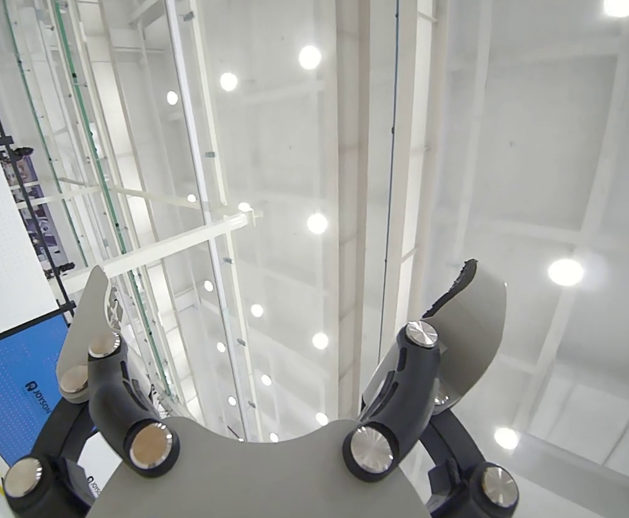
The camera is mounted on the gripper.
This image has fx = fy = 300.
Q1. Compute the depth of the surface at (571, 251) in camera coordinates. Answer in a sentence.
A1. The surface at (571, 251) appears at a camera distance of 10.4 ft.

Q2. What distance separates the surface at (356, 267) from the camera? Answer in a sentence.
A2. Looking through the camera, the surface at (356, 267) is about 13.3 ft away.

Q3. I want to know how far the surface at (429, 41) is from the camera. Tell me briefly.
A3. The surface at (429, 41) is at a depth of 9.1 ft.

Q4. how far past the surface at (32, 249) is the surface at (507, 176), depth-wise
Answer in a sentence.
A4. From the viewpoint, the surface at (507, 176) is farther than the surface at (32, 249) by approximately 4.0 ft.

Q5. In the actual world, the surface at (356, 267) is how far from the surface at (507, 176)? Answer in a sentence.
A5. The surface at (356, 267) and the surface at (507, 176) are 6.4 ft apart.

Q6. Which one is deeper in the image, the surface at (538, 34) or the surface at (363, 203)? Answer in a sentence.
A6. Between the surface at (538, 34) and the surface at (363, 203), the one that lies farther from the camera is the surface at (363, 203).

